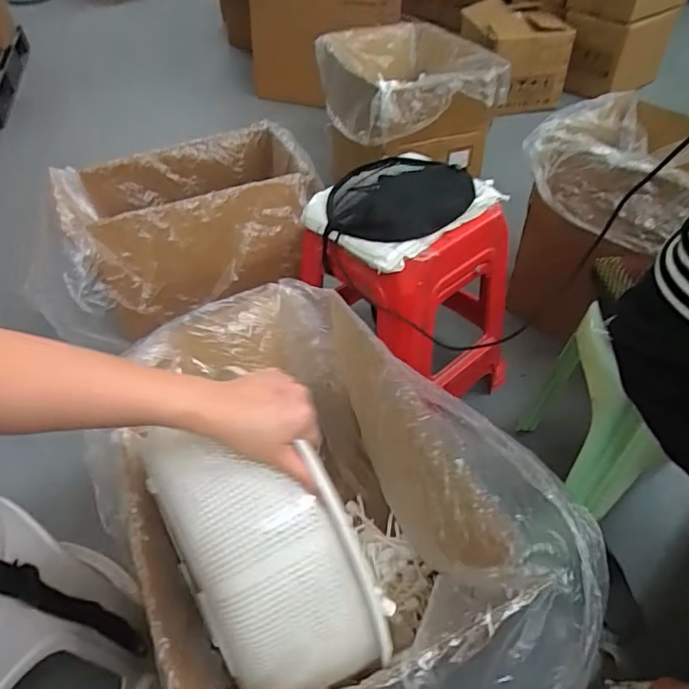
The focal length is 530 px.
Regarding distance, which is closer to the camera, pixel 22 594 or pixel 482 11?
pixel 22 594

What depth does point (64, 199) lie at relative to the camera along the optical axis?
1.035 m

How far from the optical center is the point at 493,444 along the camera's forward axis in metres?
0.591

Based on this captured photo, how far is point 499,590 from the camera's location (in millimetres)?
479

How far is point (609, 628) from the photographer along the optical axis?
0.847 m

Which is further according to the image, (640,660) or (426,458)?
(640,660)

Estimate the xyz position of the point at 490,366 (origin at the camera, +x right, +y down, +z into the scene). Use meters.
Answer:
(0.321, 0.049, 1.170)

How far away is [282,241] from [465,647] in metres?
0.826

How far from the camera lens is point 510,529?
505 millimetres

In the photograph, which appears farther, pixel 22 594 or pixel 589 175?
pixel 589 175

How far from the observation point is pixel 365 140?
55.13 inches

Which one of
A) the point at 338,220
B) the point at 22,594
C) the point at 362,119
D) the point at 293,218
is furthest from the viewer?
the point at 362,119

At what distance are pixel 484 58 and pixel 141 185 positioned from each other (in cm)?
97.1

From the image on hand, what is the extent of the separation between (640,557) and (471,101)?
107.9cm

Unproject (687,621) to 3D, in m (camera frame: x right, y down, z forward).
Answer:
(0.614, 0.494, 0.953)

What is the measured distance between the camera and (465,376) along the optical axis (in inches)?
45.95

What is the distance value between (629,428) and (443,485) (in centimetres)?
34.0

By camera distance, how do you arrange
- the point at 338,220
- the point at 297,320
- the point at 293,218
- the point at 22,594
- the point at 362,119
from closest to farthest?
1. the point at 22,594
2. the point at 297,320
3. the point at 338,220
4. the point at 293,218
5. the point at 362,119

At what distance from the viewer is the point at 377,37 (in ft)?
5.087

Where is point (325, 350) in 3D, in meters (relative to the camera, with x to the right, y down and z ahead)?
(-0.028, 0.009, 0.806)

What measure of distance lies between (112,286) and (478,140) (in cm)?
106.2

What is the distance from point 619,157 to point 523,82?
1.360 meters

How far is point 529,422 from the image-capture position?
3.663ft
